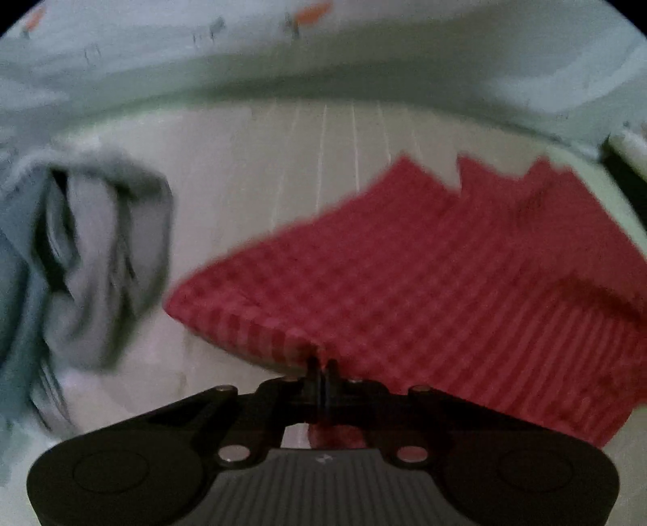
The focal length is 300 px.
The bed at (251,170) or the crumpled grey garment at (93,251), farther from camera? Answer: bed
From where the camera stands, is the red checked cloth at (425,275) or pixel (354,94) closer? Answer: red checked cloth at (425,275)
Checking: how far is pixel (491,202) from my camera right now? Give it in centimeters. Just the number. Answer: 26.3
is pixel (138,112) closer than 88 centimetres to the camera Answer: Yes
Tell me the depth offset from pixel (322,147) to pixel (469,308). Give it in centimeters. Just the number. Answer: -11.7
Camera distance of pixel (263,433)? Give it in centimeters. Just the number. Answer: 6.8
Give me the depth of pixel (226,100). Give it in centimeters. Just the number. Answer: 38.0
